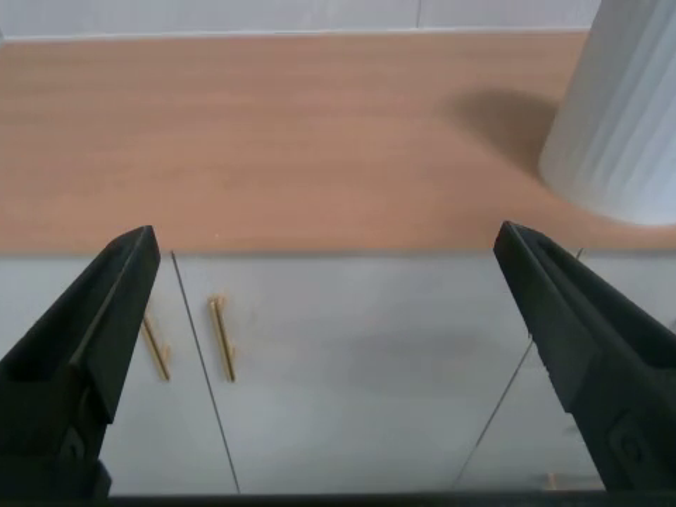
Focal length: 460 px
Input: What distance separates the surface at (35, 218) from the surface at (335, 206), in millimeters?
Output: 296 mm
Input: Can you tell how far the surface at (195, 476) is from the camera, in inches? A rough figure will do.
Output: 35 in
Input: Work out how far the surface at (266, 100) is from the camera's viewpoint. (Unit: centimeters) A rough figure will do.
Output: 63 cm
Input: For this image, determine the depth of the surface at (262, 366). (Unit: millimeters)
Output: 576 mm
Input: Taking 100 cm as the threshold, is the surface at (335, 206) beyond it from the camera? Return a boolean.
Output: False
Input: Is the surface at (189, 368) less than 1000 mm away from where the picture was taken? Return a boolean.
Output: True
